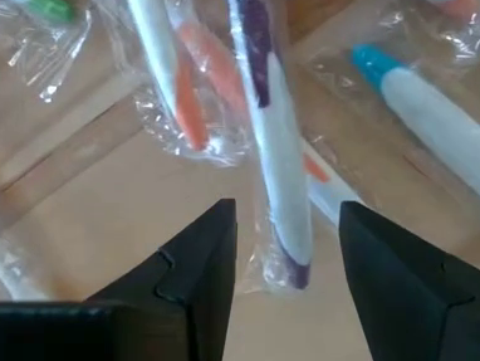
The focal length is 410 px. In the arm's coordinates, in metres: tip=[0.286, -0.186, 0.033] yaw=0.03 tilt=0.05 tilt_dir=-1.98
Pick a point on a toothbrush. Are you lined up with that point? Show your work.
Toothbrush: pixel (455, 138)
Going straight down, the gripper lands at: (284, 209)
Gap right in the picture ≈ 0.051 m
Gap up in the picture ≈ 0.015 m
Picture right, in the arm's axes = (cos(yaw), sin(yaw)) = (cos(0.03), sin(0.03)) = (1.000, 0.030)
Picture up, in the arm's axes = (-sin(yaw), cos(yaw)) = (-0.030, 1.000)
Move = gap right × picture right + gap up × picture up = 0.051 × (1.000, 0.030) + 0.015 × (-0.030, 1.000) = (0.051, 0.017) m
New position = tip + move = (0.286, -0.186) + (0.051, 0.017) = (0.337, -0.169) m
Distance to move = √(0.051² + 0.017²) = 0.054 m
Lined up (within 0.02 m)? 0.054 ≥ 0.02, so no
